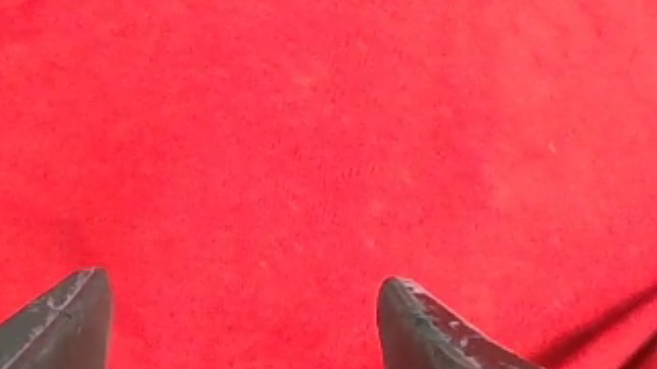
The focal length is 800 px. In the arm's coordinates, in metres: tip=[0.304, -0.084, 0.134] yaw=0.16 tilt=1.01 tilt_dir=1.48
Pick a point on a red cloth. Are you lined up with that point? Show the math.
Red cloth: pixel (254, 7)
Where the gripper would land, going straight down: (110, 291)
Error right in the picture ≈ 0.049 m
Error up in the picture ≈ 0.102 m
Picture right, in the arm's axes = (cos(yaw), sin(yaw)) = (cos(0.16), sin(0.16)) = (0.987, 0.159)
Picture up, in the arm's axes = (-sin(yaw), cos(yaw)) = (-0.159, 0.987)
Move = error right × picture right + error up × picture up = 0.049 × (0.987, 0.159) + 0.102 × (-0.159, 0.987) = (0.032, 0.108) m
Target = tip + move = (0.304, -0.084) + (0.032, 0.108) = (0.336, 0.024) m
Distance to move = √(0.032² + 0.108²) = 0.113 m
Lined up (within 0.02 m)? 0.113 ≥ 0.02, so no
